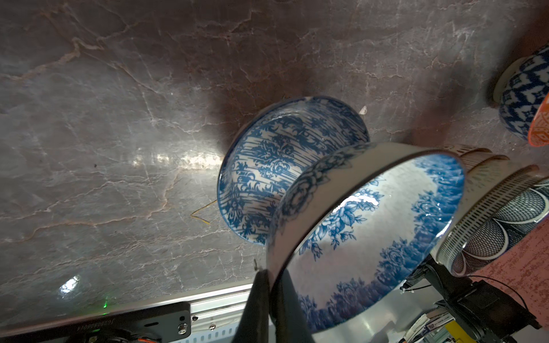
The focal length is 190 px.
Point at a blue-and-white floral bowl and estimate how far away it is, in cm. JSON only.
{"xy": [302, 127], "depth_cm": 16.6}
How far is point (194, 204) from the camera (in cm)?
18.7
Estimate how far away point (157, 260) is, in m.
0.21
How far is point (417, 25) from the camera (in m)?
0.17
